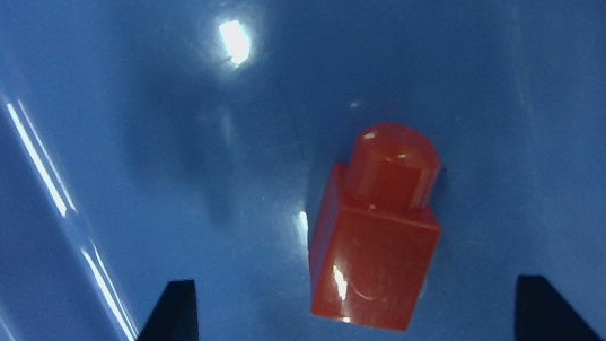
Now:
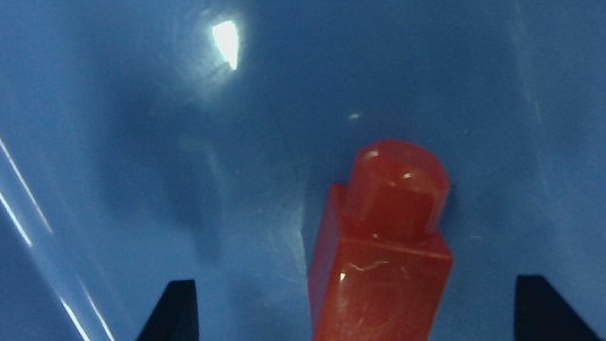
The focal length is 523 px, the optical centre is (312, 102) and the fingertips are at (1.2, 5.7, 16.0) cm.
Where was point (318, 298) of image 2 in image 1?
[318, 262]
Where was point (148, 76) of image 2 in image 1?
[173, 57]
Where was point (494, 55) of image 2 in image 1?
[487, 52]
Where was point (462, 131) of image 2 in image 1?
[454, 120]
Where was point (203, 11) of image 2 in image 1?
[225, 2]
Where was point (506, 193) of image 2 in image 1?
[492, 178]
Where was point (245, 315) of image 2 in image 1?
[250, 283]
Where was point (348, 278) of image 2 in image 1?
[346, 243]
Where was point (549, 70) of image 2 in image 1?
[536, 68]
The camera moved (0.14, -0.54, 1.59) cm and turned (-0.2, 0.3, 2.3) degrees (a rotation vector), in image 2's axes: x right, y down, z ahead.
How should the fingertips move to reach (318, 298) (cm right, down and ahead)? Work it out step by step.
Match in image 1: (318, 262)
Lens distortion: small
With the camera's turn undone = (318, 262) rotated by (0.2, -0.3, -2.3) degrees = (322, 260)
Shift in y = 260 - 298 = -38 px
Pixels from centre = 260 - 102 = 158 px
Depth = (focal length * move down - pixels from centre * move ahead) / shift = (523 * (-0.54) - 158 * 1.59) / (-38) = (-282.42 - 251.22) / (-38) = -533.64 / (-38) = 14.0 cm
Right of the camera = (x - centre x) * depth / focal length = (318 - 312) * 14.0 / 523 = 0.2 cm
Down from the camera = (y - centre y) * depth / focal length = (298 - 102) * 14.0 / 523 = 5.2 cm
Offset = (right, down, depth) - fingertips = (0.2, 5.2, 14.0) - (1.2, 5.7, 16.0) = (-1.0, -0.5, -2.0) cm
Would closing now pinch that exact spot? yes
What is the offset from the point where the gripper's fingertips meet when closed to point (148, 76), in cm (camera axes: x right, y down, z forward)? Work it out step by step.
Match in image 1: (173, 57)
Lens distortion: small
With the camera's turn undone = (173, 57) rotated by (0.2, -0.3, -2.3) degrees = (168, 61)
Shift in x = 168 - 148 = 20 px
Pixels from centre = 168 - 312 = -144 px
Depth = (focal length * move right - pixels from centre * move ahead) / shift = (523 * 0.14 - (-144) * 1.59) / 20 = (73.22 - (-228.96)) / 20 = 302.18 / 20 = 15.1 cm
Right of the camera = (x - centre x) * depth / focal length = (148 - 312) * 15.1 / 523 = -4.7 cm
Down from the camera = (y - centre y) * depth / focal length = (76 - 102) * 15.1 / 523 = -0.8 cm
Offset = (right, down, depth) - fingertips = (-4.7, -0.8, 15.1) - (1.2, 5.7, 16.0) = (-5.9, -6.5, -0.9) cm
Would closing now pinch that exact spot? no
